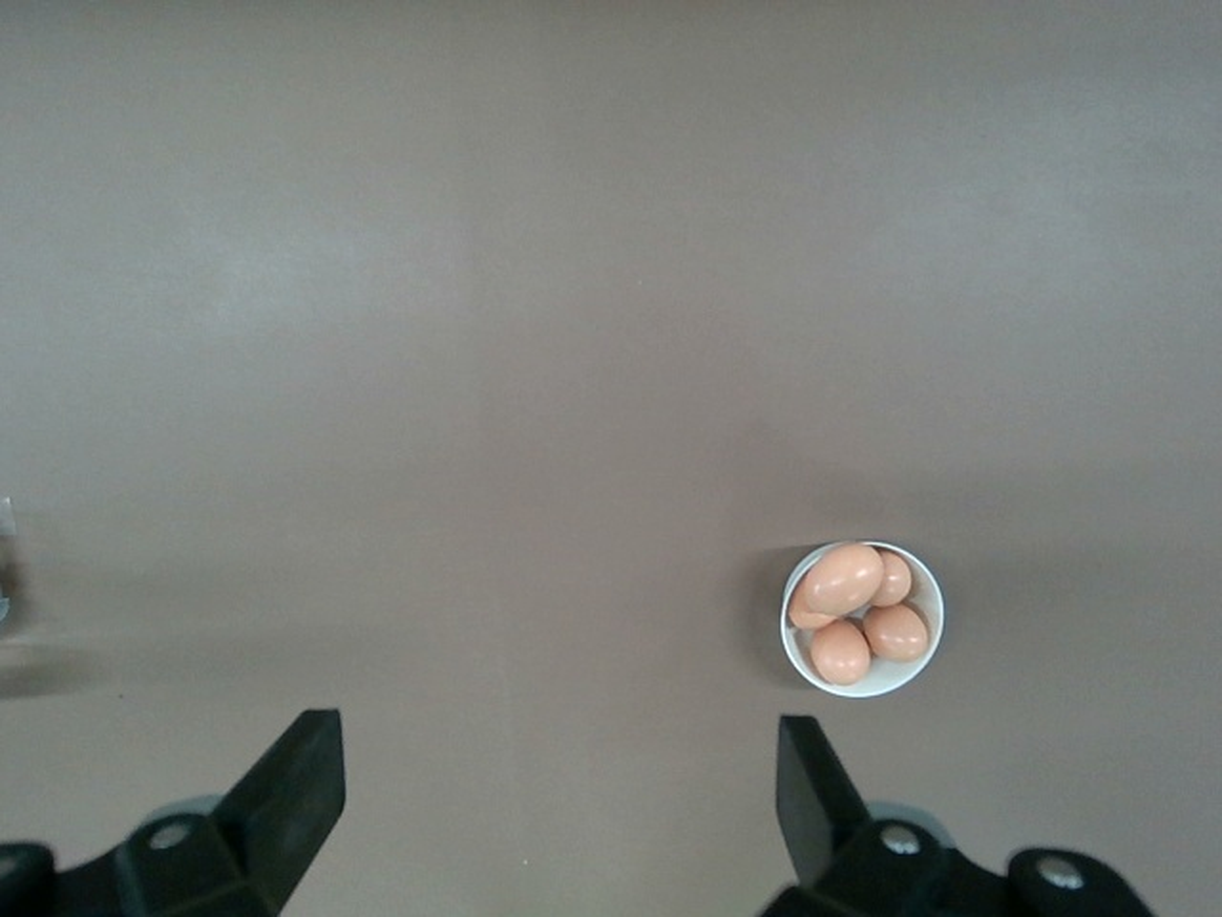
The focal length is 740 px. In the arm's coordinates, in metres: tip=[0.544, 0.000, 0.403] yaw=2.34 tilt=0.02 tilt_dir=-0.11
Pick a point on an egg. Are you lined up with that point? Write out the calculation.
Egg: at (898, 635)
Spot straight below the gripper: (605, 470)
Error right in the picture ≈ 0.212 m
Error up in the picture ≈ -0.117 m
Picture right, in the arm's axes = (cos(yaw), sin(yaw)) = (cos(2.34), sin(2.34)) = (-0.696, 0.718)
Picture up, in the arm's axes = (-sin(yaw), cos(yaw)) = (-0.718, -0.696)
Move = error right * picture right + error up * picture up = 0.212 * (-0.696, 0.718) + (-0.117) * (-0.718, -0.696) = (-0.064, 0.234) m
Target = tip + move = (0.544, 0.000) + (-0.064, 0.234) = (0.480, 0.234) m
Length of the move = sqrt((-0.064)^2 + 0.234^2) = 0.243 m
Lined up (within 0.02 m)? 0.243 >= 0.02, so no
